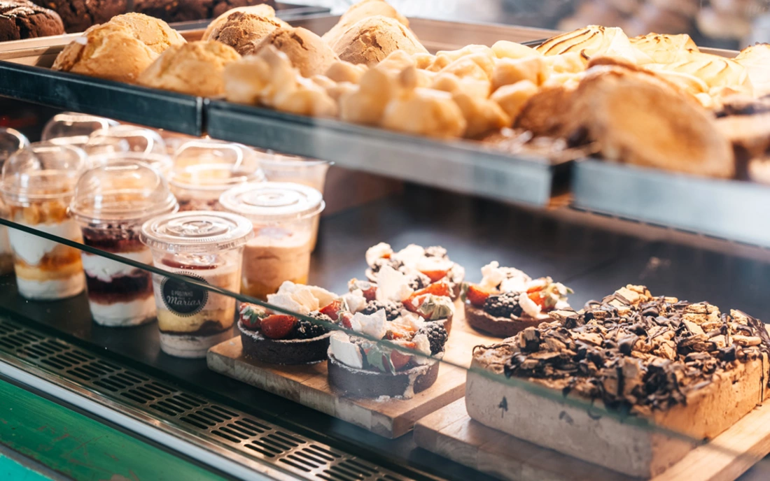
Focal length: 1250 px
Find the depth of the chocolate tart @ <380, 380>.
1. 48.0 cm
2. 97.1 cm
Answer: 2
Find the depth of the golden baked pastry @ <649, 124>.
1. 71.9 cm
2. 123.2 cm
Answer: 1
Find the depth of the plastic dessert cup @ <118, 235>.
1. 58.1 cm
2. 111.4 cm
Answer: 2
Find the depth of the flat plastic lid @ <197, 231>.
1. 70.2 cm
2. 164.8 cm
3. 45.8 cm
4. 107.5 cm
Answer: 4
